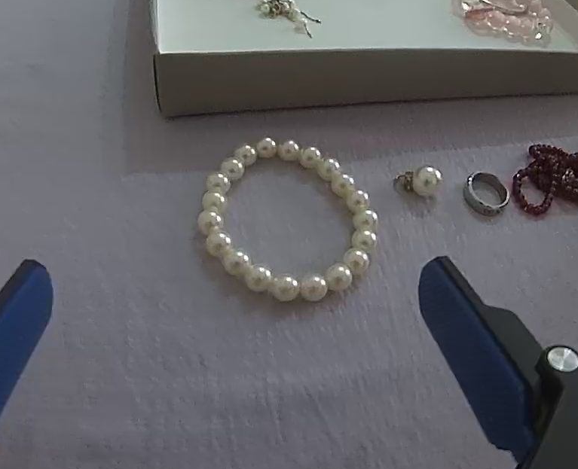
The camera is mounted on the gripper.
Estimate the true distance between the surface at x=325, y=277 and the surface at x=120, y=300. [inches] 2.8 in.
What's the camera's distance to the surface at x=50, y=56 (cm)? 21.7 cm.
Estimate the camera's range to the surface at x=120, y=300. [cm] 15.1 cm.
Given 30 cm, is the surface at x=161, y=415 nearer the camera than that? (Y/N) Y.
